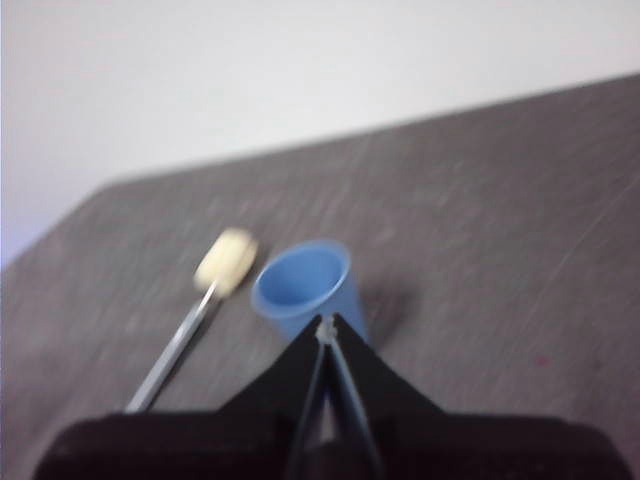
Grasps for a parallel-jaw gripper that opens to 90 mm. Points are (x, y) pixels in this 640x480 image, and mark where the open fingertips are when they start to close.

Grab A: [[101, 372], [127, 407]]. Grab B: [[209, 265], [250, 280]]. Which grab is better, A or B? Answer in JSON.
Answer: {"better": "B", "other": "misses"}

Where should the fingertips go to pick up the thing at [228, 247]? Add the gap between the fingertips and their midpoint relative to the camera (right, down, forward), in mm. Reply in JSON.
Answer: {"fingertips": [[190, 304], [215, 314]], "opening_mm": 51, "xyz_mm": [-150, 85, 541]}

